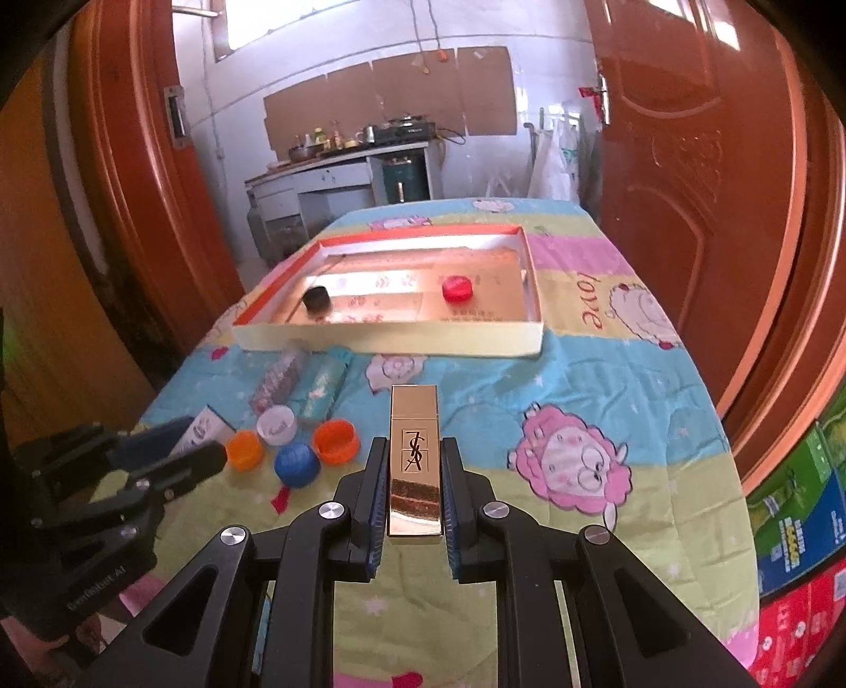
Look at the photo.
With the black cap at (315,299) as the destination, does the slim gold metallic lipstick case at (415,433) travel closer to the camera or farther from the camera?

farther

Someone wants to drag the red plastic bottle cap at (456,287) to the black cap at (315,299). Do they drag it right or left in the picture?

left

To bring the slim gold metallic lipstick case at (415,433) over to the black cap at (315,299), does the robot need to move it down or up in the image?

up

